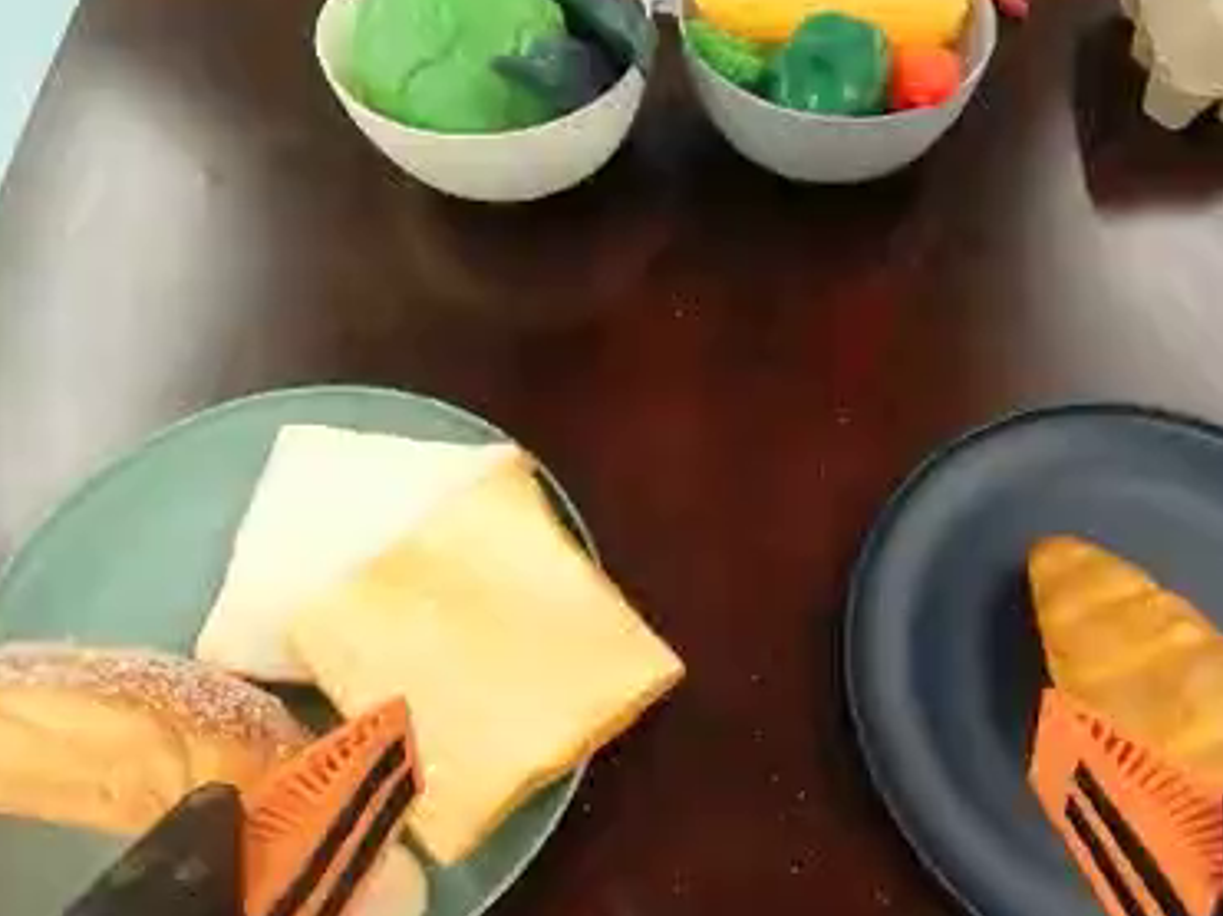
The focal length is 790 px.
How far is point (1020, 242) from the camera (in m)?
0.433
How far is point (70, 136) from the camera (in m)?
0.443
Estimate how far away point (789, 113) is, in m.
0.378
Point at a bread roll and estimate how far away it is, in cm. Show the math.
Position in the image: (90, 736)
Edge pixels: (93, 823), (106, 649)
Span in pixels = sqrt((106 - 93)^2 + (823 - 649)^2) = 174 px
Actual span ≈ 5.8 cm
Depth = focal length * actual span / span in pixels = 790 * 5.8 / 174 = 26.3 cm
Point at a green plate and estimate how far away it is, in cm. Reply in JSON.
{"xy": [126, 561], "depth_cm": 33.8}
